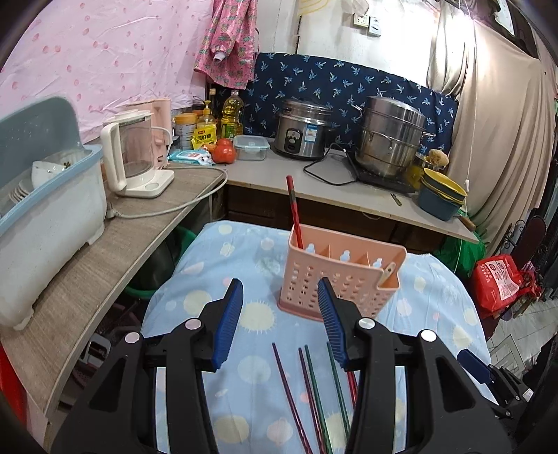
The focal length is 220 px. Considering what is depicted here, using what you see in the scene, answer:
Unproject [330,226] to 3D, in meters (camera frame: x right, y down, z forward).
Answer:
(0.204, -0.001, 0.839)

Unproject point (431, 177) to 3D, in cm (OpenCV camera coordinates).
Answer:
(58.4, -18.9, 66.1)

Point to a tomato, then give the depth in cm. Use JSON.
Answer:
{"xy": [223, 150], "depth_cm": 76.2}

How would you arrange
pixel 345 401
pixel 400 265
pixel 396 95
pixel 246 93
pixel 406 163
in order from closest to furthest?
1. pixel 345 401
2. pixel 400 265
3. pixel 406 163
4. pixel 396 95
5. pixel 246 93

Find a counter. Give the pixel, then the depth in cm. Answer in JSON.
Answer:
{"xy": [314, 181], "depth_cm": 76.7}

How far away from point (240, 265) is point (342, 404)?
1.060 ft

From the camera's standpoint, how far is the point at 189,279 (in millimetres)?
381

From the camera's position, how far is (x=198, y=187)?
56.4cm

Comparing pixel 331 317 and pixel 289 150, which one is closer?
pixel 331 317

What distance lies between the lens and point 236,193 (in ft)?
2.771

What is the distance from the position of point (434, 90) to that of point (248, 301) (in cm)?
135.8

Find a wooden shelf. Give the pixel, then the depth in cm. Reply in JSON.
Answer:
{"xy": [115, 258], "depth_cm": 31.2}

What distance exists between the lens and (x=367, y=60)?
2.882 feet

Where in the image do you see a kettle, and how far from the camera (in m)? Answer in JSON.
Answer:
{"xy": [134, 157], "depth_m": 0.547}

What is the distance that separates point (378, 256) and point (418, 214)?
0.532 metres

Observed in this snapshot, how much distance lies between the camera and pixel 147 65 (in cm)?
51.9

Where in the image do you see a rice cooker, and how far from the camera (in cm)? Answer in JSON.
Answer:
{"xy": [302, 129], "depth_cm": 83.6}

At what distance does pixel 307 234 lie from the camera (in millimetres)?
332

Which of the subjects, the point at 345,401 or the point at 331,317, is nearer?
the point at 331,317

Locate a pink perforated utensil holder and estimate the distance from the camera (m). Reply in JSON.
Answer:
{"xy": [344, 276], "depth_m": 0.282}

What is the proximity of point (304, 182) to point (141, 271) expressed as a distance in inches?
24.12

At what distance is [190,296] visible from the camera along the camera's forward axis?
354mm

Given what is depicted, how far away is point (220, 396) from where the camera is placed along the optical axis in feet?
0.727
